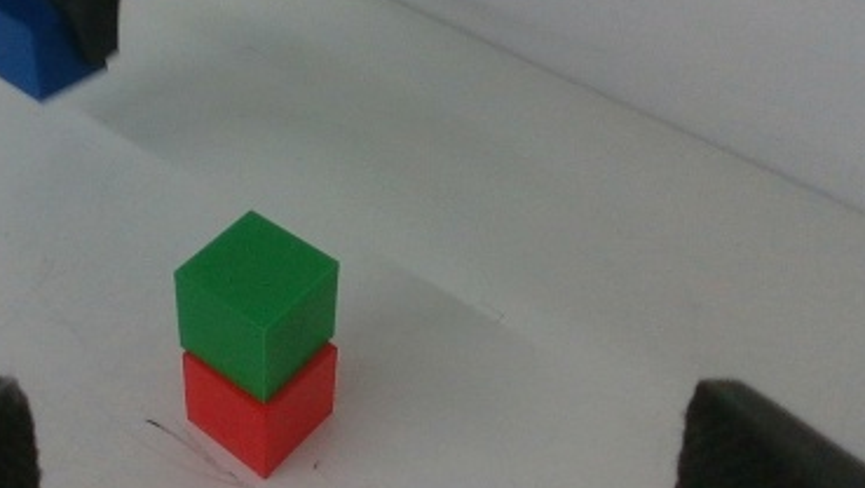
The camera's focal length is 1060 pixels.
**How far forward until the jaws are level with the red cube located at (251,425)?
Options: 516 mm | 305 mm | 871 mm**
305 mm

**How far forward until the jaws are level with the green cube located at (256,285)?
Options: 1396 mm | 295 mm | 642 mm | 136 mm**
295 mm

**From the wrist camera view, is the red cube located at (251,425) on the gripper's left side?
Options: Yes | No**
Yes

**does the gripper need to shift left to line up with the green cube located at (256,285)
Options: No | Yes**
Yes

